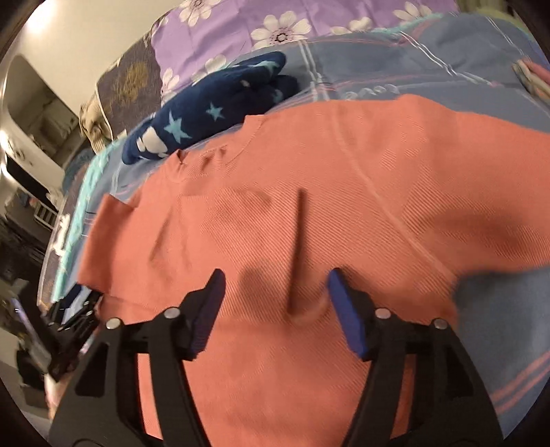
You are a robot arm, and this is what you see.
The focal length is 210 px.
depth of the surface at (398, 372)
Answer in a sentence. It's roughly 1.7 inches from the lens.
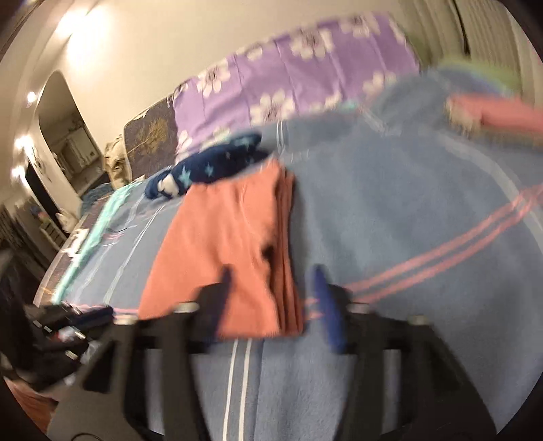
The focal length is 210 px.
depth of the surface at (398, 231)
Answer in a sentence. It's roughly 6.5 inches from the lens.
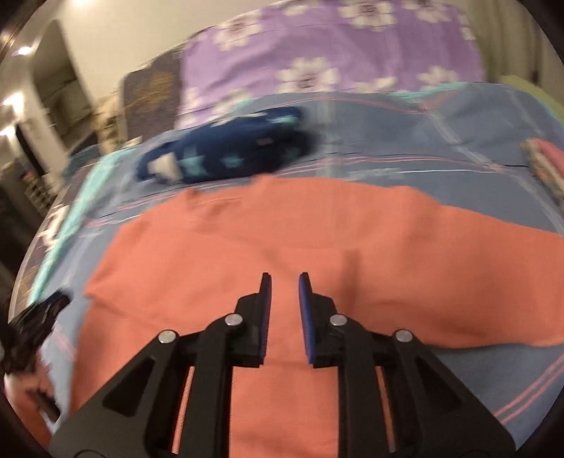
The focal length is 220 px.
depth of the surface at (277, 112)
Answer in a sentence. It's roughly 14.7 inches from the lens.
